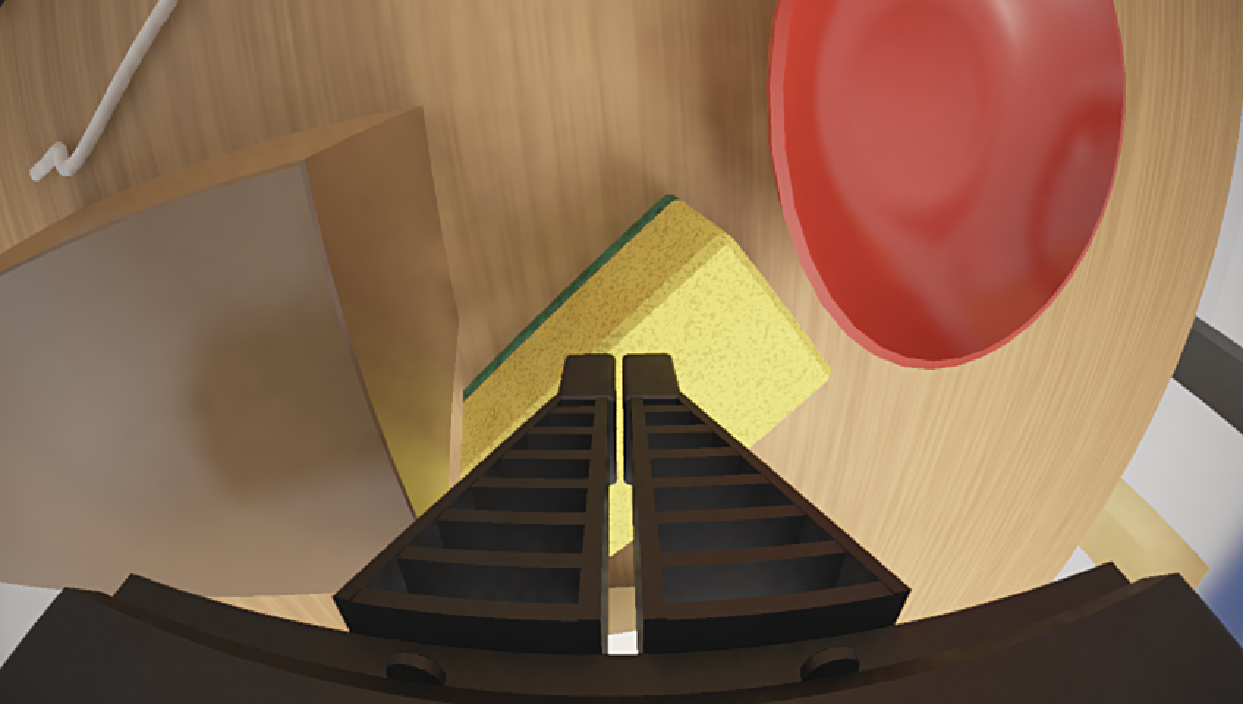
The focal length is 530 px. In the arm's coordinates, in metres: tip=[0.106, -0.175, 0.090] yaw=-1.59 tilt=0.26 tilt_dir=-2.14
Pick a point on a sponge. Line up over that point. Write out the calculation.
Sponge: pixel (655, 308)
Going straight down, the gripper lands at: (605, 361)
Offset right in the picture ≈ 0.011 m
Offset up in the picture ≈ 0.011 m
Picture right, in the arm's axes = (cos(yaw), sin(yaw)) = (cos(-1.59), sin(-1.59)) = (-0.019, -1.000)
Picture up, in the arm's axes = (-sin(yaw), cos(yaw)) = (1.000, -0.019)
Move = offset right × picture right + offset up × picture up = 0.011 × (-0.019, -1.000) + 0.011 × (1.000, -0.019) = (0.011, -0.011) m
Target = tip + move = (0.106, -0.175) + (0.011, -0.011) = (0.117, -0.186) m
Length of the move = √(0.011² + (-0.011)²) = 0.016 m
Lined up before the move (within 0.02 m)? 0.016 < 0.02, so yes
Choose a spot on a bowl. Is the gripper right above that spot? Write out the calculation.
Bowl: pixel (943, 162)
Going straight down, the gripper lands at: (605, 361)
Offset right in the picture ≈ 0.123 m
Offset up in the picture ≈ 0.039 m
Picture right, in the arm's axes = (cos(yaw), sin(yaw)) = (cos(-1.59), sin(-1.59)) = (-0.019, -1.000)
Picture up, in the arm's axes = (-sin(yaw), cos(yaw)) = (1.000, -0.019)
Move = offset right × picture right + offset up × picture up = 0.123 × (-0.019, -1.000) + 0.039 × (1.000, -0.019) = (0.037, -0.124) m
Target = tip + move = (0.106, -0.175) + (0.037, -0.124) = (0.143, -0.299) m
Length of the move = √(0.037² + (-0.124)²) = 0.129 m
Lined up (within 0.02 m)? 0.129 ≥ 0.02, so no
